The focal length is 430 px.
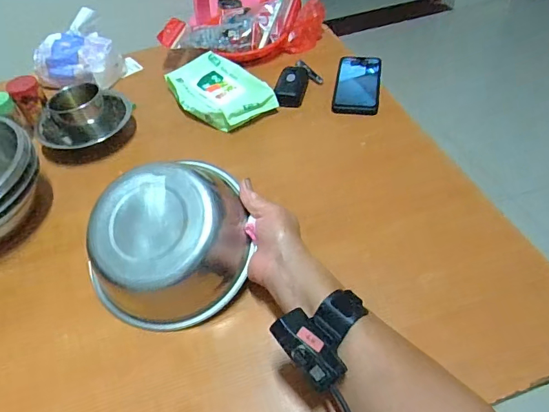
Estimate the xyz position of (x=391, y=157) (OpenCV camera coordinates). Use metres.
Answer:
(0.172, -0.071, 0.629)

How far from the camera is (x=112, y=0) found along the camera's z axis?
6.014 feet

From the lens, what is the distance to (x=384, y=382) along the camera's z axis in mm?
362

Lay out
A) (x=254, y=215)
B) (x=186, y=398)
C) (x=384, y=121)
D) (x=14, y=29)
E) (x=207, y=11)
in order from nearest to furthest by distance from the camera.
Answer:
(x=186, y=398), (x=254, y=215), (x=384, y=121), (x=207, y=11), (x=14, y=29)

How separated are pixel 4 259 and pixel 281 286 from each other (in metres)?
0.391

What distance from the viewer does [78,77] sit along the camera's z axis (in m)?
0.783

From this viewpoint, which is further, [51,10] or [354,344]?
[51,10]

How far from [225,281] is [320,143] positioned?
0.305 metres

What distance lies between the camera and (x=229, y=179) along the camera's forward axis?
0.512 m

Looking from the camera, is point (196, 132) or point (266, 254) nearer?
point (266, 254)

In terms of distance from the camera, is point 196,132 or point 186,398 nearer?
point 186,398

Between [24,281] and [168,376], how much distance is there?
0.777ft

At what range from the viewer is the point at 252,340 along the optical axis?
46.6 cm

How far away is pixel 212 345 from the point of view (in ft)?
1.539

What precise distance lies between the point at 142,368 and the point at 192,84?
49.4cm

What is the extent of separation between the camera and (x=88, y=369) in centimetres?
47.1

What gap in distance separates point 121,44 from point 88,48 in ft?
4.178

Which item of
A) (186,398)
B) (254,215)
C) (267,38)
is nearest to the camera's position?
(186,398)

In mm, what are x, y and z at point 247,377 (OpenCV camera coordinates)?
(-29, 178, 445)

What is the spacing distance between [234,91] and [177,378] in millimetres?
478

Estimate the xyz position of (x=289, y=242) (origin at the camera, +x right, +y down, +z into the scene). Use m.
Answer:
(0.016, 0.039, 0.455)

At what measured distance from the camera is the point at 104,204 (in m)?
0.479

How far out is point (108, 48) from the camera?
0.796 meters
